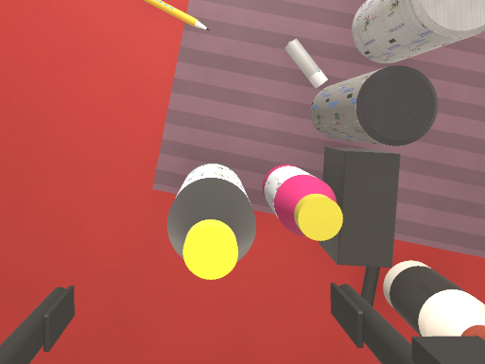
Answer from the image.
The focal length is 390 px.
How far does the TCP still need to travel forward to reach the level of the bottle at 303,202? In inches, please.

5.0 inches ahead.

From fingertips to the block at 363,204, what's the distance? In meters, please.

roughly 0.233 meters

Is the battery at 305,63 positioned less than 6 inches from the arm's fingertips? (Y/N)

N

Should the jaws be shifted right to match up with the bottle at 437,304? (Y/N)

Y

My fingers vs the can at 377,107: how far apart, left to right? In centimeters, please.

I'd say 11.5 centimeters to the right.

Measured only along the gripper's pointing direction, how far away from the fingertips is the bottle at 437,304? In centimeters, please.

17.2 centimeters ahead.

